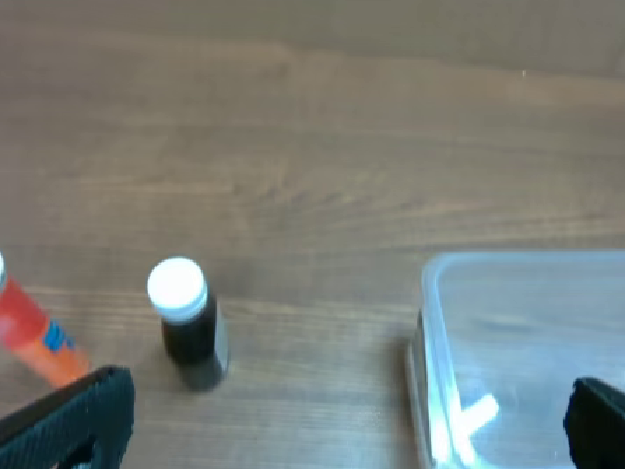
For this image, determine the depth of the surface at (140, 287).
Answer:
roughly 38 cm
Given the surface at (495, 454) and the surface at (407, 338), return the one farther from the camera.
Answer:
the surface at (407, 338)
Nearer to camera: the surface at (443, 415), or the surface at (122, 193)?
Answer:
the surface at (443, 415)
Looking at this photo, what's the depth of the surface at (610, 301)?
Answer:
roughly 33 cm
So how far away from us is the surface at (541, 396) in this picture?
Answer:
roughly 33 cm
Between the surface at (541, 396) and the surface at (610, 301), how far is it?
Answer:
roughly 9 cm
